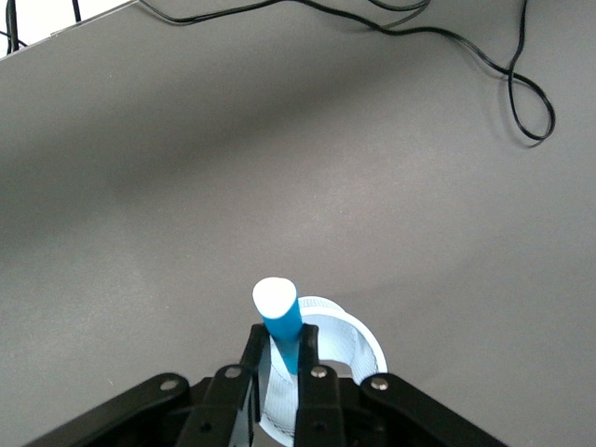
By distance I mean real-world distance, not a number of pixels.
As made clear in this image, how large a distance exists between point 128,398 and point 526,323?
33.6 cm

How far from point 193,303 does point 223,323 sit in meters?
0.033

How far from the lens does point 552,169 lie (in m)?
0.339

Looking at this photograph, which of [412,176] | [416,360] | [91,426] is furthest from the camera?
[412,176]

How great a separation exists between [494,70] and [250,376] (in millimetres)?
373

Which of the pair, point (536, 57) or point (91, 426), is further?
point (536, 57)

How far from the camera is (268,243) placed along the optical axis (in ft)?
1.099

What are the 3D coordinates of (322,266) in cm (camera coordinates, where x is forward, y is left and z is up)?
(33.1, -2.0, -3.8)

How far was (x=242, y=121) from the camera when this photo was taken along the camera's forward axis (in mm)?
350

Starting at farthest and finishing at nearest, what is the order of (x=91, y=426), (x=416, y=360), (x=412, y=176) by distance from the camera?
1. (x=412, y=176)
2. (x=416, y=360)
3. (x=91, y=426)

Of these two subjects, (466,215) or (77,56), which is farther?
(77,56)

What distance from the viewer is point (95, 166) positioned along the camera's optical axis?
34.7 cm

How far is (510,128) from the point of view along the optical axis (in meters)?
0.345

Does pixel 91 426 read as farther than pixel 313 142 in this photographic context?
No

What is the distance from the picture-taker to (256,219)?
1.109 feet

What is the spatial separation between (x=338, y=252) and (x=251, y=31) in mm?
239

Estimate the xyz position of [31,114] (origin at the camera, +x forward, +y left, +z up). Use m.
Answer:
(0.355, 0.268, 0.110)

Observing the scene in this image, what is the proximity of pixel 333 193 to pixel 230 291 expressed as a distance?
13.2 centimetres

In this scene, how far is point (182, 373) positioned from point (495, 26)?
0.451m

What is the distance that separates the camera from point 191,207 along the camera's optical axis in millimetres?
340

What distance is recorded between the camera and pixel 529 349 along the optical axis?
1.047 ft

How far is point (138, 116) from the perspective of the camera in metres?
0.353

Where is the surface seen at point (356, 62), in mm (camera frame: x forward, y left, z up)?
(356, -55, 161)
